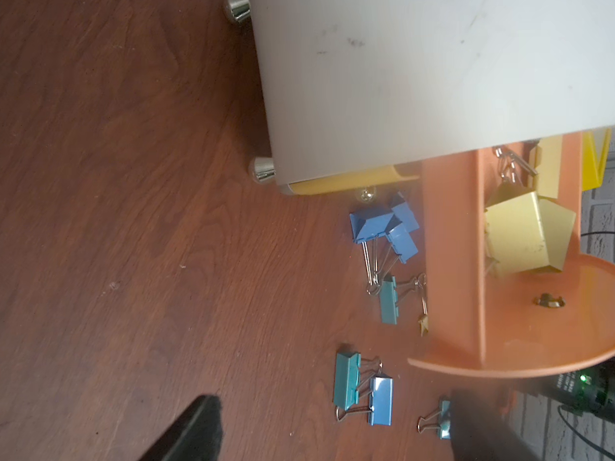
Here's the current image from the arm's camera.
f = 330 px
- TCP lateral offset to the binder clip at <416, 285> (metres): right 0.107
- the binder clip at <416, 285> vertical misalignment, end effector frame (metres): down 0.205
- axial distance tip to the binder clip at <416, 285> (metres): 0.306
